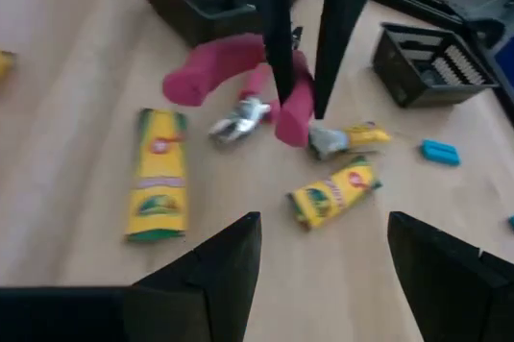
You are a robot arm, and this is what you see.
<question>Should the camera pan left to bring the blue eraser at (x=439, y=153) to the centre of the shot?
1) yes 2) no</question>
<answer>2) no</answer>
<question>Suppose the blue eraser moved straight down the image without any sideways drift. Would it end up in the left half of the frame?
1) no 2) yes</question>
<answer>1) no</answer>
<question>If air were blown at the yellow-and-green crayon box at (x=159, y=204) from the outside inward toward the photo's middle, which way would the yellow-and-green crayon box at (x=159, y=204) be pushed, left or right?
1) left 2) right</question>
<answer>2) right</answer>
<question>If a crop mistakenly cut the yellow-and-green crayon box at (x=159, y=204) out of the photo, which half was kept, left or right?
1) right 2) left</question>
<answer>1) right</answer>
